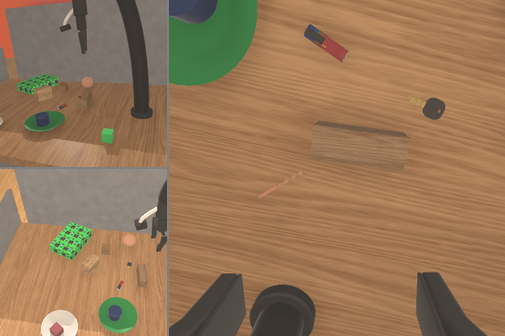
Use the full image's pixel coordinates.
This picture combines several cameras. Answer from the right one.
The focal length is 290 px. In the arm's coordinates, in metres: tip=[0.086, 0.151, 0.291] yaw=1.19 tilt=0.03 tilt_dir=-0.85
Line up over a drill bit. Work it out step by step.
Drill bit: pixel (279, 185)
Going straight down, the gripper lands at: (348, 161)
Error right in the picture ≈ -0.090 m
Error up in the picture ≈ -0.039 m
Picture right, in the arm's axes = (cos(yaw), sin(yaw)) = (cos(1.19), sin(1.19)) = (0.372, 0.928)
Picture up, in the arm's axes = (-sin(yaw), cos(yaw)) = (-0.928, 0.372)
Move = error right × picture right + error up × picture up = -0.090 × (0.372, 0.928) + (-0.039) × (-0.928, 0.372) = (0.003, -0.098) m
New position = tip + move = (0.086, 0.151) + (0.003, -0.098) = (0.089, 0.053) m
Length of the move = √(0.003² + (-0.098)²) = 0.098 m
Lined up before moving (within 0.02 m)? 0.098 ≥ 0.02, so no
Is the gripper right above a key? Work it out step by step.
Key: pixel (429, 106)
Going straight down, the gripper lands at: (348, 161)
Error right in the picture ≈ 0.095 m
Error up in the picture ≈ 0.054 m
Picture right, in the arm's axes = (cos(yaw), sin(yaw)) = (cos(1.19), sin(1.19)) = (0.372, 0.928)
Picture up, in the arm's axes = (-sin(yaw), cos(yaw)) = (-0.928, 0.372)
Move = error right × picture right + error up × picture up = 0.095 × (0.372, 0.928) + 0.054 × (-0.928, 0.372) = (-0.015, 0.108) m
New position = tip + move = (0.086, 0.151) + (-0.015, 0.108) = (0.071, 0.259) m
Length of the move = √((-0.015)² + 0.108²) = 0.109 m
Lined up (within 0.02 m)? 0.109 ≥ 0.02, so no
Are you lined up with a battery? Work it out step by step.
Battery: pixel (326, 43)
Going straight down, the gripper lands at: (348, 161)
Error right in the picture ≈ -0.023 m
Error up in the picture ≈ 0.124 m
Picture right, in the arm's axes = (cos(yaw), sin(yaw)) = (cos(1.19), sin(1.19)) = (0.372, 0.928)
Picture up, in the arm's axes = (-sin(yaw), cos(yaw)) = (-0.928, 0.372)
Move = error right × picture right + error up × picture up = -0.023 × (0.372, 0.928) + 0.124 × (-0.928, 0.372) = (-0.124, 0.025) m
New position = tip + move = (0.086, 0.151) + (-0.124, 0.025) = (-0.038, 0.176) m
Length of the move = √((-0.124)² + 0.025²) = 0.126 m
Lined up (within 0.02 m)? 0.126 ≥ 0.02, so no
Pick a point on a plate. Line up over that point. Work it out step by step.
Plate: pixel (182, 40)
Going straight down, the gripper lands at: (348, 161)
Error right in the picture ≈ -0.186 m
Error up in the picture ≈ 0.133 m
Picture right, in the arm's axes = (cos(yaw), sin(yaw)) = (cos(1.19), sin(1.19)) = (0.372, 0.928)
Picture up, in the arm's axes = (-sin(yaw), cos(yaw)) = (-0.928, 0.372)
Move = error right × picture right + error up × picture up = -0.186 × (0.372, 0.928) + 0.133 × (-0.928, 0.372) = (-0.193, -0.123) m
New position = tip + move = (0.086, 0.151) + (-0.193, -0.123) = (-0.107, 0.028) m
Length of the move = √((-0.193)² + (-0.123)²) = 0.229 m
Lined up before moving (within 0.02 m)? 0.229 ≥ 0.02, so no
